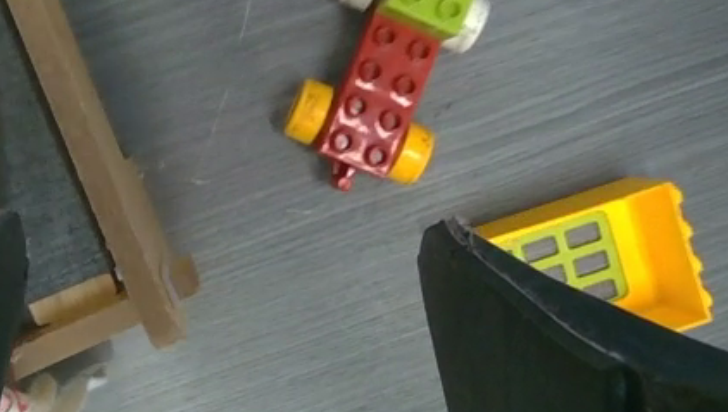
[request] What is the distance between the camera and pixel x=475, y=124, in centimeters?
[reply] Depth: 35.9 cm.
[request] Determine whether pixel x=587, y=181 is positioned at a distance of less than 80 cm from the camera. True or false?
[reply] true
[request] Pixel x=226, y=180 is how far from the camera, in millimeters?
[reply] 335 mm from the camera.
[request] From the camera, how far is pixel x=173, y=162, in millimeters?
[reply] 328 mm.
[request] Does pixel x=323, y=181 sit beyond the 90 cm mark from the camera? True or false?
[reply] false
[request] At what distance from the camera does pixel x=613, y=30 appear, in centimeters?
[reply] Roughly 37.2 cm.
